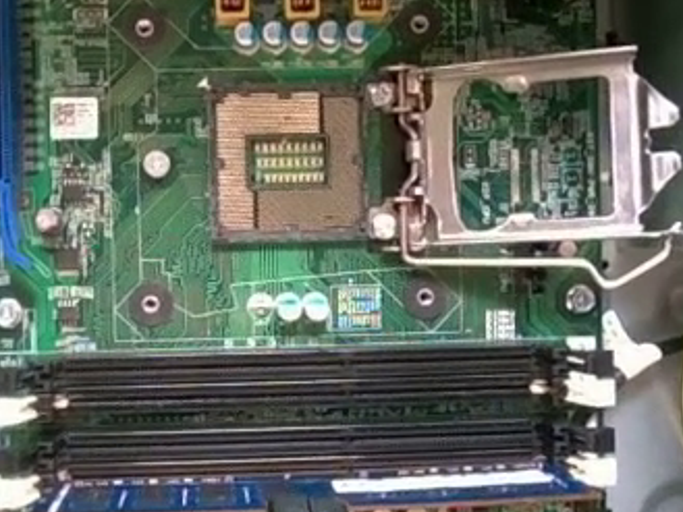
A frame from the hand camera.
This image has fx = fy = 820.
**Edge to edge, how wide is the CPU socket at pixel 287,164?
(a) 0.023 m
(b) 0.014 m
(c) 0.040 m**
c

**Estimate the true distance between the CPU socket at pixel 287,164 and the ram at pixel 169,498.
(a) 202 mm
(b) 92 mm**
b

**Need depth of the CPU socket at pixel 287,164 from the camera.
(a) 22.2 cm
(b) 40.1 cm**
a

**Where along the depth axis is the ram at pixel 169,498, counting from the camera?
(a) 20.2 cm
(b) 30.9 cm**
a

